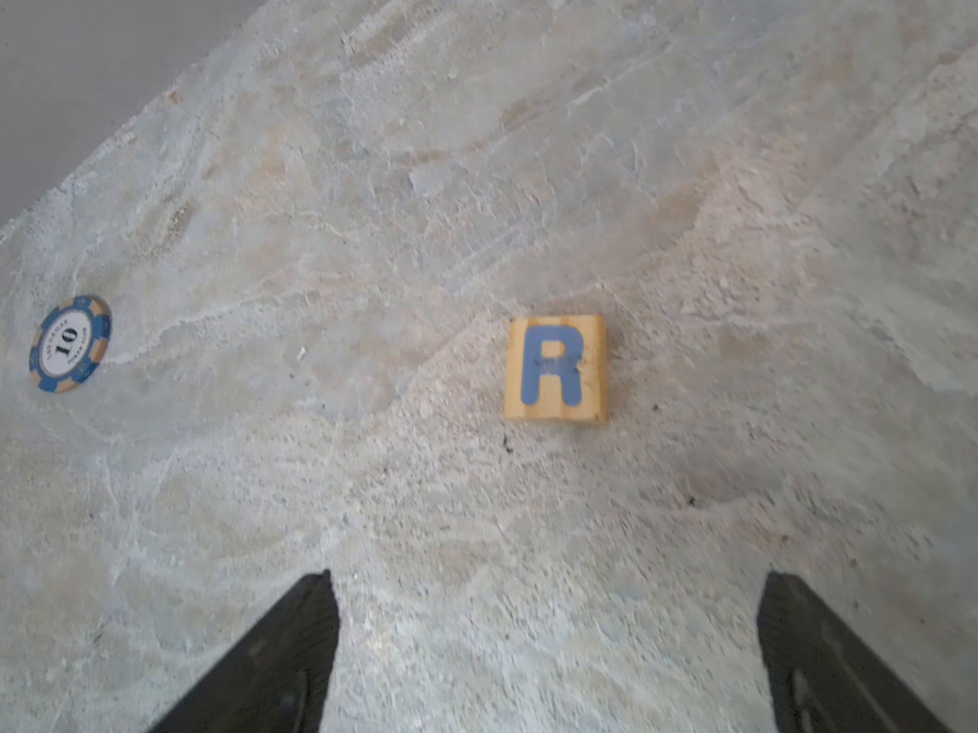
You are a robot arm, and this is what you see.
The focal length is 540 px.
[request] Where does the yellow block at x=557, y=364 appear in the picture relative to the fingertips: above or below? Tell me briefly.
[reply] In the picture, the yellow block at x=557, y=364 is above the fingertips.
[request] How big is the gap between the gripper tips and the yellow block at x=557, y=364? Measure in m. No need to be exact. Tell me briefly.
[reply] From the end effector fingertips to the yellow block at x=557, y=364 it is 0.08 m.
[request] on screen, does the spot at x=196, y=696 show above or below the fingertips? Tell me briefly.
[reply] The spot at x=196, y=696 appears below the fingertips in the picture.
